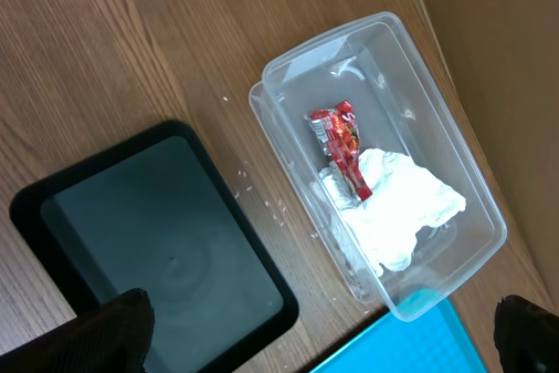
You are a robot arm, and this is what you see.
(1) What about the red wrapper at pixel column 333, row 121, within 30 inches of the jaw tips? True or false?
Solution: True.
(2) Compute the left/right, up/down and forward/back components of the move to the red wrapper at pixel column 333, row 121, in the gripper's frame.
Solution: 0.3 inches right, 2.5 inches down, 15.2 inches forward.
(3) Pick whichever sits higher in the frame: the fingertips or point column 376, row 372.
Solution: The fingertips.
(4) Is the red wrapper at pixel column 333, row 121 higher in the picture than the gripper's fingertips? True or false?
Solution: True.
